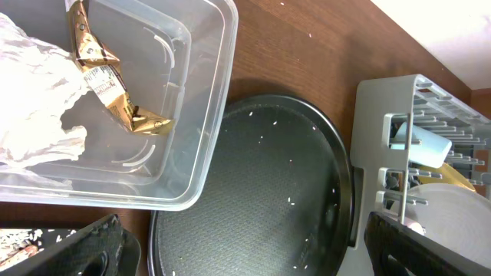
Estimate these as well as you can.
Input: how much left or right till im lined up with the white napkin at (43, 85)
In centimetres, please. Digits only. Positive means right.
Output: -16.6
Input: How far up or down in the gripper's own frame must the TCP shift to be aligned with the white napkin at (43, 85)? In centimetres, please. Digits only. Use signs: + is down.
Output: -2.2
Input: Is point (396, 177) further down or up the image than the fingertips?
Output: up
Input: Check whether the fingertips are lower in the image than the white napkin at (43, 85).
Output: yes
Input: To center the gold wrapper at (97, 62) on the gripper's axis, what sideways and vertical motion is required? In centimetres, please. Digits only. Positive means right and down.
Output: [-13.0, -3.7]
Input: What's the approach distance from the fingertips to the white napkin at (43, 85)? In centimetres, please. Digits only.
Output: 13.0
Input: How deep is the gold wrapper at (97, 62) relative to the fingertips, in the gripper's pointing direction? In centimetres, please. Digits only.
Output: 15.3
